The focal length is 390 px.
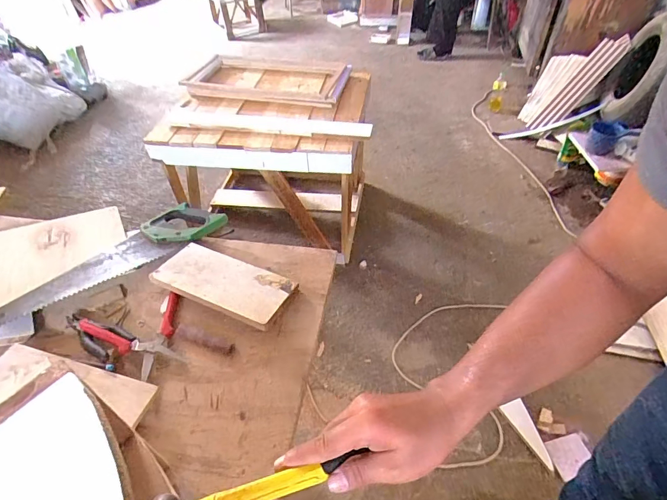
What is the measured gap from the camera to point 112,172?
2.31 m

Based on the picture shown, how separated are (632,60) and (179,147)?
2130mm

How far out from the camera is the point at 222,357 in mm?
630

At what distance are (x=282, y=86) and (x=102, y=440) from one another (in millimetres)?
1506

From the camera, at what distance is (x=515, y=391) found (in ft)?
1.23

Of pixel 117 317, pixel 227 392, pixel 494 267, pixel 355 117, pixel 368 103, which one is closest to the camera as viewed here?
pixel 227 392

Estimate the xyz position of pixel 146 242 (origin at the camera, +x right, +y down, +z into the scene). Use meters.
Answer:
(-0.378, -0.015, 0.798)

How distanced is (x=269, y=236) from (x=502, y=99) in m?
1.75

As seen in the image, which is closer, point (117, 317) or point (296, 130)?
point (117, 317)

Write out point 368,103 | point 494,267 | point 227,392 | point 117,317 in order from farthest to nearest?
point 368,103 > point 494,267 > point 117,317 > point 227,392

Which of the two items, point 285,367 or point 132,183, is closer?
point 285,367

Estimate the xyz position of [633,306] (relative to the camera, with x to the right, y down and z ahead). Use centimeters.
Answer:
(29.3, 5.5, 38.3)

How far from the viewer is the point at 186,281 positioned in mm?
717

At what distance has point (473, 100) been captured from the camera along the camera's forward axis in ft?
8.56

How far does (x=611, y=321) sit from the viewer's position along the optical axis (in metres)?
0.38

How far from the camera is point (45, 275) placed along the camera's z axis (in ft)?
2.41

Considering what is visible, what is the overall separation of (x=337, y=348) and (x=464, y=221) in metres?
0.88

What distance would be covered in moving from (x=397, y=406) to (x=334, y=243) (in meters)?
1.47

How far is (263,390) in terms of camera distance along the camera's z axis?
59.3 centimetres

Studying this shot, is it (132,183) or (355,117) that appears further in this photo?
(132,183)

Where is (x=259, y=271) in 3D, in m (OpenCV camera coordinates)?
(-0.139, 0.040, 0.737)

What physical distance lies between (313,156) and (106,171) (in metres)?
1.58

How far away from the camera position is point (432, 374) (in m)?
1.39
